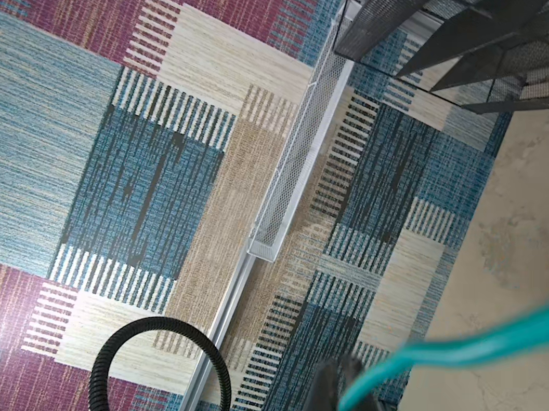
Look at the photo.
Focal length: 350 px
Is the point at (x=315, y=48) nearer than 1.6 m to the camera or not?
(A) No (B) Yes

B

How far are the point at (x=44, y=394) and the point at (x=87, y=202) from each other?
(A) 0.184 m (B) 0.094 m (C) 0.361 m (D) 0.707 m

C

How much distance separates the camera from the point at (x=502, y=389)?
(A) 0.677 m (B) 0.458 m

B

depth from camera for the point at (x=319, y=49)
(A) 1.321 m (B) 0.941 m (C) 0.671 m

C

